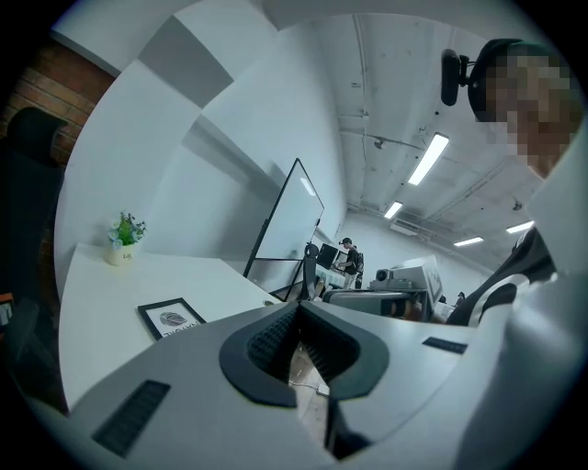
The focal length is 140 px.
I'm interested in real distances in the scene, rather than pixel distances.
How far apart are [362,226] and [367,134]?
361.7 cm

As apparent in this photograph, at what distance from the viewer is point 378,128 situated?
1.76 meters

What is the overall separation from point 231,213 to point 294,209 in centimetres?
58.8

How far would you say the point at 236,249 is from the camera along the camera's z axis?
1244 millimetres

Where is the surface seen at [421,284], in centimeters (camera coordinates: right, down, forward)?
(16.1, 6.5, 13.7)

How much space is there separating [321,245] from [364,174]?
2.18m

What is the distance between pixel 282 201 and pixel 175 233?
0.81m

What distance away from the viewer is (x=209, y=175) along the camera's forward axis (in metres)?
0.80

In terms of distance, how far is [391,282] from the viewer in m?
0.17

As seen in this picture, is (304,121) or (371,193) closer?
(304,121)

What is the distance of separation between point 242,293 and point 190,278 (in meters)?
0.24

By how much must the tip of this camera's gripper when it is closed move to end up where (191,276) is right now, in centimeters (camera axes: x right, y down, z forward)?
(-47.8, 14.1, 41.2)

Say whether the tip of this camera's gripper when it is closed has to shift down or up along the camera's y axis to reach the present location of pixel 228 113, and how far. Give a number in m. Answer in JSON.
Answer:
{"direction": "up", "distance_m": 0.740}

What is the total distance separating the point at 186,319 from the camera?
291 mm

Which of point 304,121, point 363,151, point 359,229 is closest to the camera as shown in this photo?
point 304,121

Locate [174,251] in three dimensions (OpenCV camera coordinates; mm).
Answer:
(-802, 121, 734)

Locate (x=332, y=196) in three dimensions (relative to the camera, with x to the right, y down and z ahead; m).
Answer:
(0.772, -0.795, 2.884)

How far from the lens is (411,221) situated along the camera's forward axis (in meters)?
4.03

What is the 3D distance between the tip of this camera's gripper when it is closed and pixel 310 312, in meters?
0.02

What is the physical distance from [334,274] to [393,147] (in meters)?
2.63

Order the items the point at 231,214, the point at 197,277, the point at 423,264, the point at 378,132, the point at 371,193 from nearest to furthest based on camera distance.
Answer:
the point at 423,264 → the point at 197,277 → the point at 231,214 → the point at 378,132 → the point at 371,193

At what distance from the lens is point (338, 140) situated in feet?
7.21

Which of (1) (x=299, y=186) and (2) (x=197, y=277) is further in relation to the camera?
(1) (x=299, y=186)

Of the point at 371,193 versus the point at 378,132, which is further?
the point at 371,193

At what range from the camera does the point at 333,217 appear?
363.4 cm

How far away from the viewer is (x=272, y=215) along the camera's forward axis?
107.4 centimetres

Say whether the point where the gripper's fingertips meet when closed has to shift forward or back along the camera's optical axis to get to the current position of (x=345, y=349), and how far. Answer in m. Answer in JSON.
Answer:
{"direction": "back", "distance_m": 0.054}
